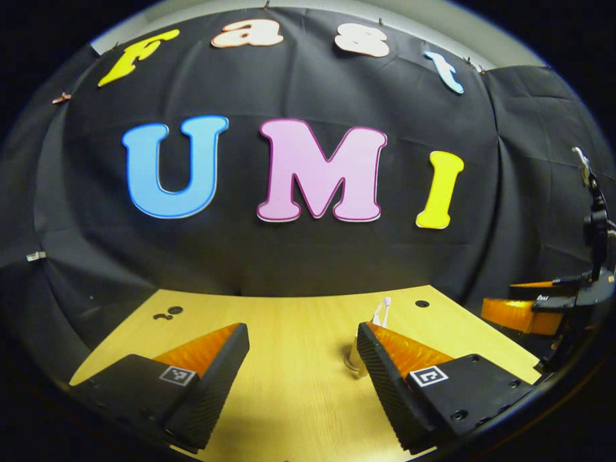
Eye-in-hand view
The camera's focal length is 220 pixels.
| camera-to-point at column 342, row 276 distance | 48.1 cm |
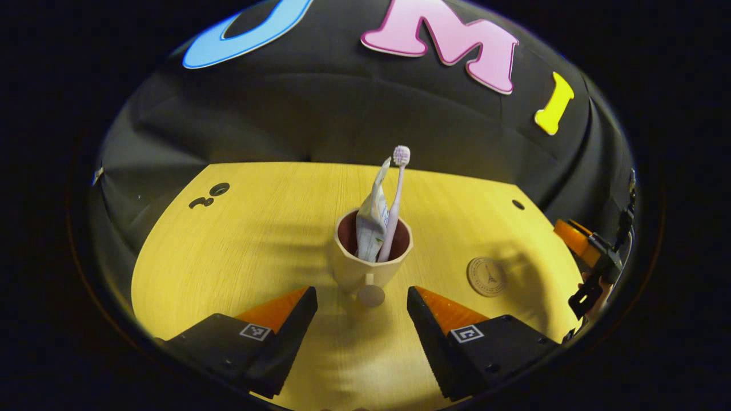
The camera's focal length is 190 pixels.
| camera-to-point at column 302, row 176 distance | 38.8 cm |
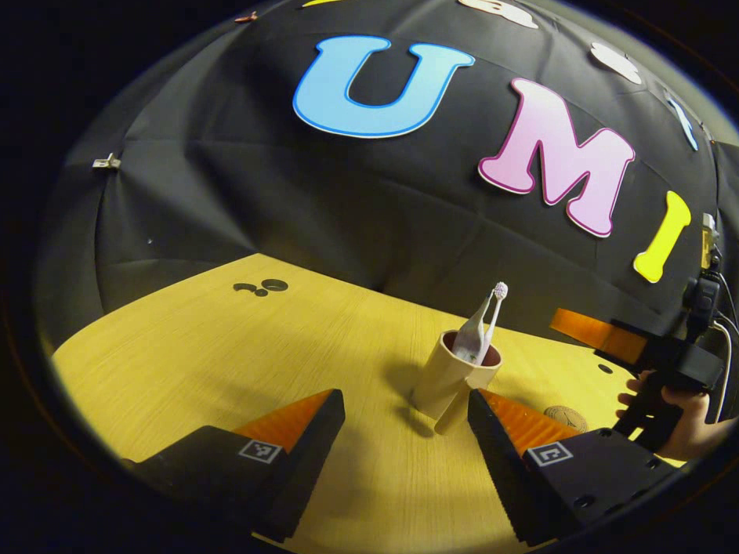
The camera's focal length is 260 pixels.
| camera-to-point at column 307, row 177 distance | 46.1 cm |
